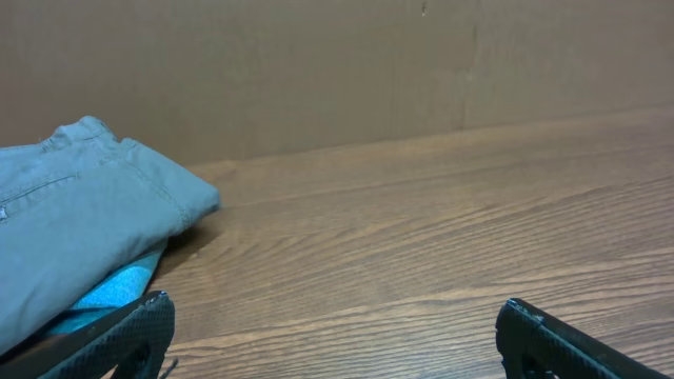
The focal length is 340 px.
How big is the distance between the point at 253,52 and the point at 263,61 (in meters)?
0.020

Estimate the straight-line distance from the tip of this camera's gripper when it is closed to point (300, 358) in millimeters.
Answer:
202

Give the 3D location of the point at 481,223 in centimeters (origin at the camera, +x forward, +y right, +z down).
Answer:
(40.4, 17.0, 3.9)

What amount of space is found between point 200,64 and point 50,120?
9.79 inches

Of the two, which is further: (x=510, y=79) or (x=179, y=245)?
(x=510, y=79)

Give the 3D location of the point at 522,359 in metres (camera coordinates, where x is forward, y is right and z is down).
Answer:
(0.084, 0.046, 0.042)

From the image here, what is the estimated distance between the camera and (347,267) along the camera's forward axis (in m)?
0.354

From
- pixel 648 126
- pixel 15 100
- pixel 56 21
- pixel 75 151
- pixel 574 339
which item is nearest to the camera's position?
pixel 574 339

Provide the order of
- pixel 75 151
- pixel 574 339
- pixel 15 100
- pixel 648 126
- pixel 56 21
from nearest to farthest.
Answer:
pixel 574 339, pixel 75 151, pixel 56 21, pixel 15 100, pixel 648 126

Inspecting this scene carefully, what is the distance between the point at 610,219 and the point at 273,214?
40.7 cm

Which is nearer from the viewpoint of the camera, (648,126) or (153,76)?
(153,76)

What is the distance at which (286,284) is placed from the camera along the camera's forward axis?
0.338 m

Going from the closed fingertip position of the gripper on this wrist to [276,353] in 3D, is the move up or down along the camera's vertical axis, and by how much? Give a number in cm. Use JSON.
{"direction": "down", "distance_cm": 9.8}

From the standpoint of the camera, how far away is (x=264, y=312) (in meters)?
0.311

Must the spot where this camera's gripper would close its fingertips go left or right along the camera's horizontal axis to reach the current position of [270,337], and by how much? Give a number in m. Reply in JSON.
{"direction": "left", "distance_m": 0.056}

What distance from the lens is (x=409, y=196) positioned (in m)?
0.468

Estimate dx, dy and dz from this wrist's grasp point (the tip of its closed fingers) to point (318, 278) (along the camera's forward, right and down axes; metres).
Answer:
(0.248, -0.019, 0.054)

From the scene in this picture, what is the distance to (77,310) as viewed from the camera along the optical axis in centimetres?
29.7

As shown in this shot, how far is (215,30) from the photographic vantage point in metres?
0.498

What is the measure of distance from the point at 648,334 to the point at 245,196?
45.4 centimetres

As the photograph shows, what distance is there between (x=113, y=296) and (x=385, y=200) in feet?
1.045

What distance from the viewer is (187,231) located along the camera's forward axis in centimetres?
42.7

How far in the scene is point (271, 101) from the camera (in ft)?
1.864

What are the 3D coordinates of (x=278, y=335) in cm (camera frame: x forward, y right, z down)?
(28.8, -5.0, 12.2)

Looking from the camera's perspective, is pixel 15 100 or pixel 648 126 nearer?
pixel 15 100

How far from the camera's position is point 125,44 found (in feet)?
1.596

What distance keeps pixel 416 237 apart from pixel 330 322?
148 millimetres
